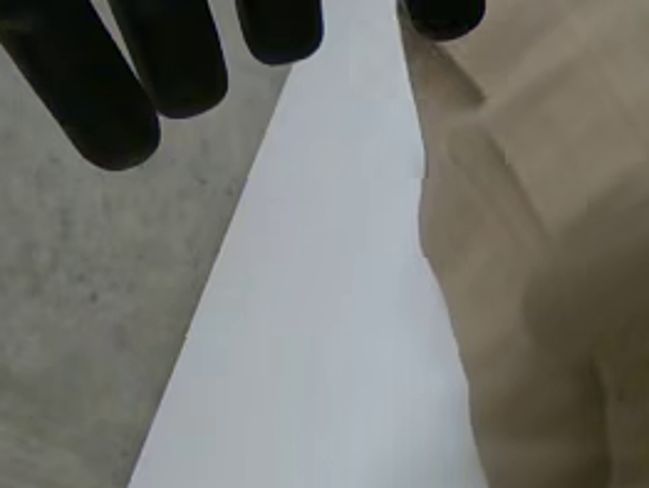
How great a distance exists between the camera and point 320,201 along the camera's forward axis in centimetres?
48.8

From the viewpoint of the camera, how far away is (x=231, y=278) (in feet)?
1.781

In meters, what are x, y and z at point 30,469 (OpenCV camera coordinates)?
(-0.146, 0.113, 0.497)

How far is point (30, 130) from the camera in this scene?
1.861ft

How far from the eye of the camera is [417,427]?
298 mm

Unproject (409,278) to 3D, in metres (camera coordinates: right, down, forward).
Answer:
(0.032, 0.013, 0.357)

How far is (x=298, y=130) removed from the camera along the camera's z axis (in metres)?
0.588

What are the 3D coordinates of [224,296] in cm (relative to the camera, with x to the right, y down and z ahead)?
(-5.3, 2.9, 54.0)

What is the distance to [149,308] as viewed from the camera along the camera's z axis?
0.568 metres

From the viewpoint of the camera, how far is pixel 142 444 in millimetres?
535

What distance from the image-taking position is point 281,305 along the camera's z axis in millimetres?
455

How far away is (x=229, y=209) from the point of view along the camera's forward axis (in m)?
0.619
